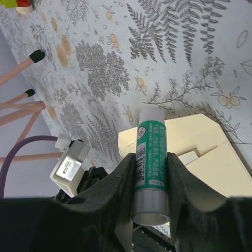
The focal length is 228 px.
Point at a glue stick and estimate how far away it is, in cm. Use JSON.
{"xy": [151, 157], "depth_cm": 12.6}
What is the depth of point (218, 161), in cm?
21.7
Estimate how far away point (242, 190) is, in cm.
21.2
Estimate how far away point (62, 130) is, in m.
0.618
